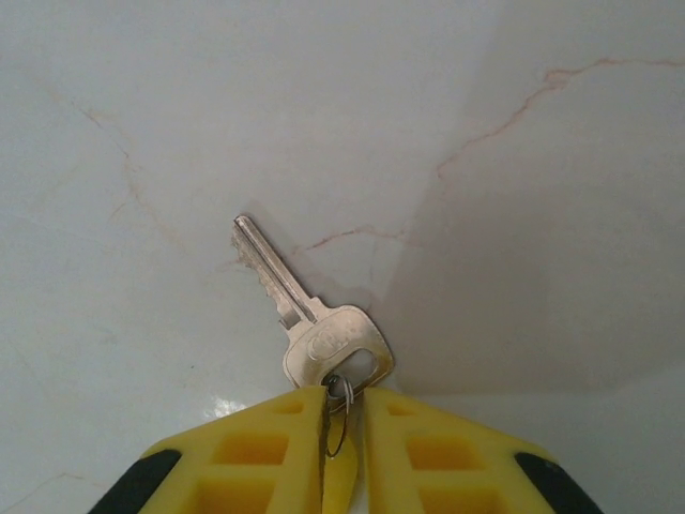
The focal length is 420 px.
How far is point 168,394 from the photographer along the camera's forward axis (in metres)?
0.117

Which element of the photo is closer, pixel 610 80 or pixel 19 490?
pixel 610 80

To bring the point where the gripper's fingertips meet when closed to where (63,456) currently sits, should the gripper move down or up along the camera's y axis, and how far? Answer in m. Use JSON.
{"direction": "down", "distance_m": 0.028}

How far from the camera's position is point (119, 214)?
119 mm

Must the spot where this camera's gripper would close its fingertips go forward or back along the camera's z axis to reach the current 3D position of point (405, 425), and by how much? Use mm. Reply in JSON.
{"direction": "back", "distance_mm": 21}

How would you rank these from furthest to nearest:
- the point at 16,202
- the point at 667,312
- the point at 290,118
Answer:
the point at 16,202 > the point at 290,118 > the point at 667,312

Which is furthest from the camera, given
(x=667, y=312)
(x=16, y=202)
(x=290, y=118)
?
(x=16, y=202)

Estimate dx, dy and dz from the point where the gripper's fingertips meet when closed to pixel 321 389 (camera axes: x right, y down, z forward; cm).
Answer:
(-0.5, -0.6, -0.7)

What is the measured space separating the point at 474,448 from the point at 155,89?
0.116m

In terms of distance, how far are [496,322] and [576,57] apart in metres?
0.058

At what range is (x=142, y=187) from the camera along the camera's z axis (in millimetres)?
117

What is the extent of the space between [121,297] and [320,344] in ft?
0.201

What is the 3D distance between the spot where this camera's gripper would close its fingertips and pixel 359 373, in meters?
0.009

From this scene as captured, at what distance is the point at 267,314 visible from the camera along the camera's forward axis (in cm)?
10.7

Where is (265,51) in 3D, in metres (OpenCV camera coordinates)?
(-0.019, -0.051, 0.105)

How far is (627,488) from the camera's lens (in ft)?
0.279

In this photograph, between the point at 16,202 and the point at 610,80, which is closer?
the point at 610,80

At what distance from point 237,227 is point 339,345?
0.040m

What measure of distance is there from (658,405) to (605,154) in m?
0.051

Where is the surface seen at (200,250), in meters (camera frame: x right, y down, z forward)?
(-0.037, -0.002, 0.112)

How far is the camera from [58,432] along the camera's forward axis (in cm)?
12.9

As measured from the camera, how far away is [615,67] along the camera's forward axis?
0.084 metres

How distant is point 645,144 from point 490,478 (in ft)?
0.232

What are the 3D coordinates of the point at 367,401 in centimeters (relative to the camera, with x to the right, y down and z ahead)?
(0.5, 2.9, 8.4)

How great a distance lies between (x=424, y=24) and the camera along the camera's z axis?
9.4 centimetres

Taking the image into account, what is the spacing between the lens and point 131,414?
12.1cm

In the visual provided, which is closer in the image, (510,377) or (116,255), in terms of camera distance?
(510,377)
